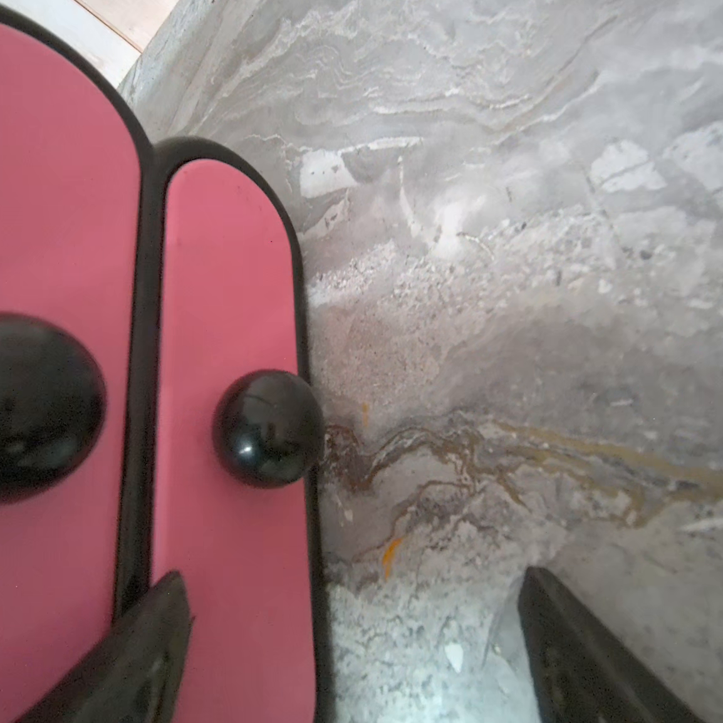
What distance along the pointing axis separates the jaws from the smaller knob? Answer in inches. It's 1.1 inches.
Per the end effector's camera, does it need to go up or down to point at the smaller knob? Should be up.
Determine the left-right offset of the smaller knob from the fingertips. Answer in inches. About 1.0 inches to the left.
